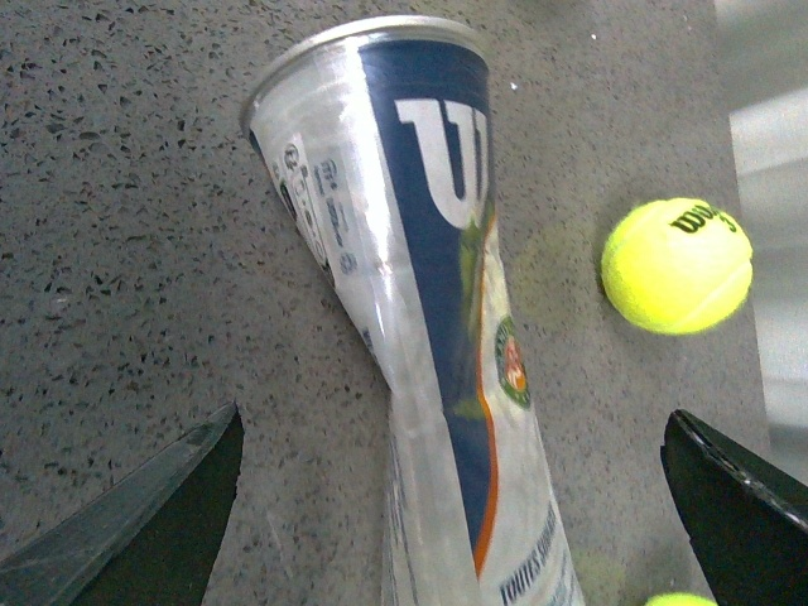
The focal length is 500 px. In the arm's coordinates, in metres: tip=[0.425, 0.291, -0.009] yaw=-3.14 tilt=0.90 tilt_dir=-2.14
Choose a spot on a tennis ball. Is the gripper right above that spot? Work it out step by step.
Tennis ball: at (674, 264)
Spot straight below the gripper: (396, 419)
Offset right in the image ≈ 0.154 m
Offset up in the image ≈ 0.067 m
Image right, in the arm's axes = (cos(yaw), sin(yaw)) = (cos(-3.14), sin(-3.14)) = (-1.000, -0.002)
Image up, in the arm's axes = (-sin(yaw), cos(yaw)) = (0.002, -1.000)
Move = offset right × image right + offset up × image up = 0.154 × (-1.000, -0.002) + 0.067 × (0.002, -1.000) = (-0.154, -0.067) m
Goal = tip + move = (0.425, 0.291) + (-0.154, -0.067) = (0.271, 0.224) m
Distance to move = √((-0.154)² + (-0.067)²) = 0.168 m
Lined up (within 0.02 m)? 0.168 ≥ 0.02, so no
